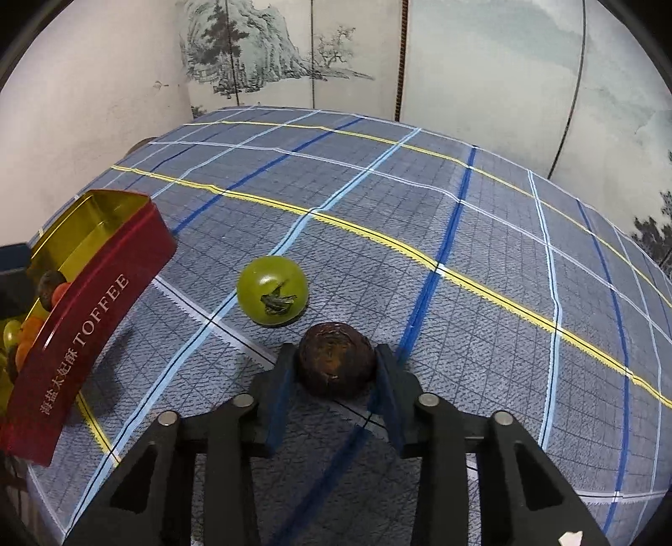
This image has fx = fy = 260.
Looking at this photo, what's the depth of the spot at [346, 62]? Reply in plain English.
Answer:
0.660 metres or so.
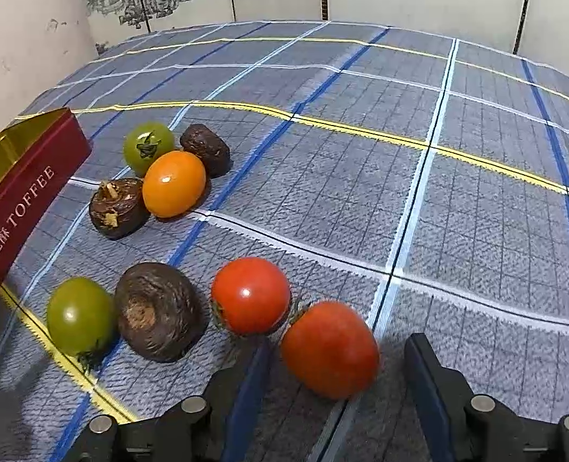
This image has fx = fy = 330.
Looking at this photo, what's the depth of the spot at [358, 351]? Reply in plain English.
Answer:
0.097 metres or so.
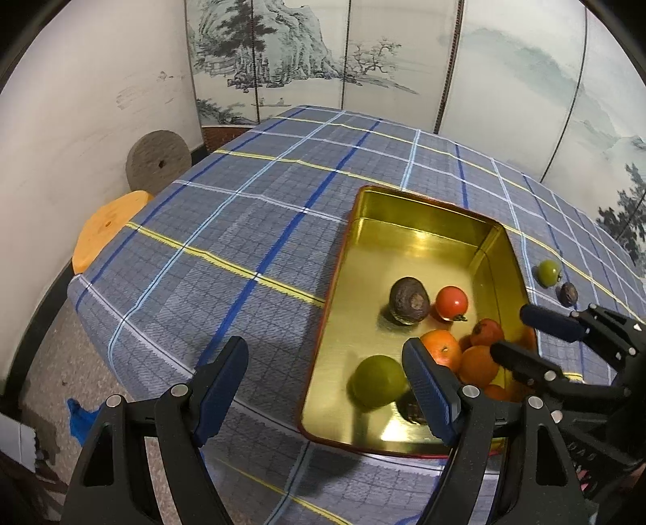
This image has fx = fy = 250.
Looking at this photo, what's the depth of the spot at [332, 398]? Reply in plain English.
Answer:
0.165 metres or so.
